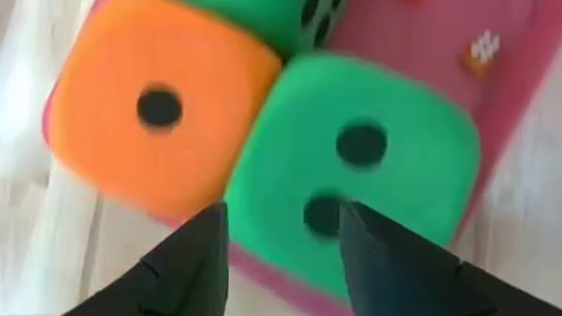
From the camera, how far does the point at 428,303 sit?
0.070 m

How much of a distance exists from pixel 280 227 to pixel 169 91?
0.213 ft

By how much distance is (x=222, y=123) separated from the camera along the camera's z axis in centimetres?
17.5

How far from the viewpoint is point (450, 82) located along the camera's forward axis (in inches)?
9.30

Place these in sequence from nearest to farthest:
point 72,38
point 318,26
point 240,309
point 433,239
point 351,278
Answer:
point 351,278
point 433,239
point 318,26
point 240,309
point 72,38

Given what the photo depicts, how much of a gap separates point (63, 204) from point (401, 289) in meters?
0.262

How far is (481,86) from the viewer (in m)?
0.233

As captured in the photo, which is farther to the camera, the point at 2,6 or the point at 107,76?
the point at 2,6

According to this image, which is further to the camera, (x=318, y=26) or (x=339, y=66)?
(x=318, y=26)

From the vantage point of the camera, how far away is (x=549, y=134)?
8.91 inches

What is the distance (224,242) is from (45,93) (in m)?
0.260

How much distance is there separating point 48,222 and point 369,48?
0.220m

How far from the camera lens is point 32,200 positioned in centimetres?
29.4

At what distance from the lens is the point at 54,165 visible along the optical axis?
29.1cm

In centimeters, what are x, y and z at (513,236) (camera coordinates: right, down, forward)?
(10.7, 3.6, 22.8)

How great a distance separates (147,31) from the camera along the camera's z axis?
0.173m

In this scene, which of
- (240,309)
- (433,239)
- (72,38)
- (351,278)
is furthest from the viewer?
(72,38)

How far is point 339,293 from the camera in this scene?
161 mm

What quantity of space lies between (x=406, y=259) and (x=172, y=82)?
122 millimetres

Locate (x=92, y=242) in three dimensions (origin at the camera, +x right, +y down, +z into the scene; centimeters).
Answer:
(-11.5, 5.1, 28.1)

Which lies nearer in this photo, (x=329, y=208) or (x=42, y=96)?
(x=329, y=208)

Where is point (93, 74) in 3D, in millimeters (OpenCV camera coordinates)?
(-71, -32, 174)

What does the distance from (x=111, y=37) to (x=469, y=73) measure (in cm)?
16.7
